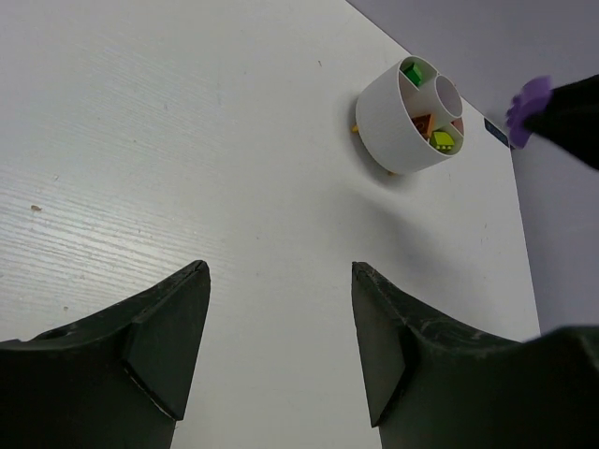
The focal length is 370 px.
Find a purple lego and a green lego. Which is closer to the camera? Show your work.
Purple lego: pixel (533, 98), depth ≈ 34.2 cm
Green lego: pixel (413, 70), depth ≈ 50.2 cm
Depths: 34.2 < 50.2
Closer to the camera: purple lego
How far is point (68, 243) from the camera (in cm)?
28.5
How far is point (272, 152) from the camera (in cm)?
43.2
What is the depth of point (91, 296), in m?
0.285
